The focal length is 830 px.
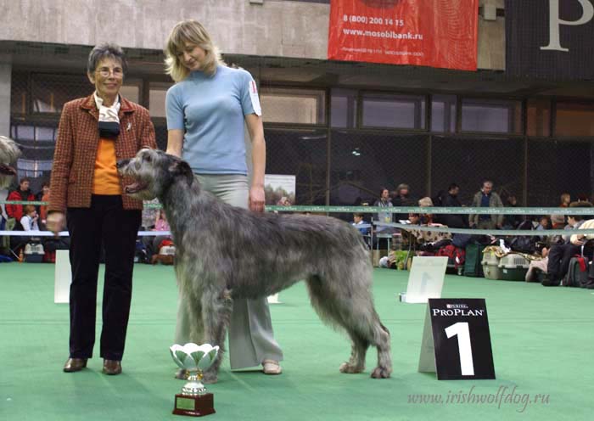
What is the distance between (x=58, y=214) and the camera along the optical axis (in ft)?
14.4

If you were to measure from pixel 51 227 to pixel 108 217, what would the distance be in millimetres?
296

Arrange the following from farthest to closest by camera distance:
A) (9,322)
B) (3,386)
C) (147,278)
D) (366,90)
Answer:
(366,90), (147,278), (9,322), (3,386)

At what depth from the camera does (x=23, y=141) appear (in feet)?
57.2

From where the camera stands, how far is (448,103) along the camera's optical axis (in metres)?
19.8

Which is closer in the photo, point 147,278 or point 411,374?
point 411,374

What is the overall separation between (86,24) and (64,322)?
1015 centimetres

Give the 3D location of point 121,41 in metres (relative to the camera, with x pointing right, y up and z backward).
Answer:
(-3.29, 3.17, -15.52)

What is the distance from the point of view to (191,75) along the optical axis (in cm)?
454

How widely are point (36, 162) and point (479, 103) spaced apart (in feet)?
34.0

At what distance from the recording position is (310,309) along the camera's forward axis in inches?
303

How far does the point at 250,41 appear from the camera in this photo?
1605cm

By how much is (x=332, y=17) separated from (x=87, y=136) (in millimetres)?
12095

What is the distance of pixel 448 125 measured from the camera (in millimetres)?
19812

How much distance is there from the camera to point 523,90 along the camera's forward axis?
19953mm

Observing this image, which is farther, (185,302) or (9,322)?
(9,322)

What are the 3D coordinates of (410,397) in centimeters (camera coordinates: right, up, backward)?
(54, -89, -392)

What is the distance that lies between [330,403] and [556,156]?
17.8 meters

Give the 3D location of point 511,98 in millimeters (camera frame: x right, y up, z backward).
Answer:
(5248, 2754, -20266)

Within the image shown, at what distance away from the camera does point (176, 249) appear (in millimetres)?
4262

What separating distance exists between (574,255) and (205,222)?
8.54 meters

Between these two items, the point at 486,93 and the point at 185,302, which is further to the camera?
the point at 486,93

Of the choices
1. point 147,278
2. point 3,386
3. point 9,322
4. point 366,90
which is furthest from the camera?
point 366,90
